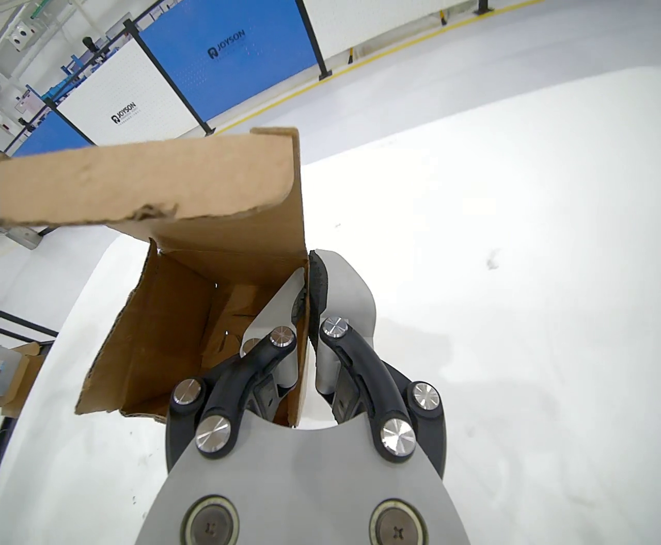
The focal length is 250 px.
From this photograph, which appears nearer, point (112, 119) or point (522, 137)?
point (522, 137)

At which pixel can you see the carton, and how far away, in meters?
(206, 288), 0.179 meters

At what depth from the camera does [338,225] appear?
11.98 inches

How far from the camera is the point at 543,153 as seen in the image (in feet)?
0.776

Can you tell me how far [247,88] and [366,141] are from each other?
1625 millimetres

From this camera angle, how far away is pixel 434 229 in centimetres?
24.5

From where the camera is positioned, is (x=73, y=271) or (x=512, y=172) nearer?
(x=512, y=172)

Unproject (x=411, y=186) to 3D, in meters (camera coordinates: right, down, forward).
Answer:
(0.112, -0.092, 0.290)

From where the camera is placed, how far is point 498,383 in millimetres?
159

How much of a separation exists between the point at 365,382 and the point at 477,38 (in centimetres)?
277.0

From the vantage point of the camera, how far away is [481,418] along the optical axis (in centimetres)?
15.3

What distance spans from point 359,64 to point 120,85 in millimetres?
2315

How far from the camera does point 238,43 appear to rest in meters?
2.113

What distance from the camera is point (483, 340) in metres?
0.176

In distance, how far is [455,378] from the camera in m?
0.172

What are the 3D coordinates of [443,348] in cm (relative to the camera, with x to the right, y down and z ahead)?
(9.7, 6.5, 18.5)

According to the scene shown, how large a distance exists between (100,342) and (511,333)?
52.4cm

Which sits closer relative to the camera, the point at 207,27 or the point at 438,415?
the point at 438,415
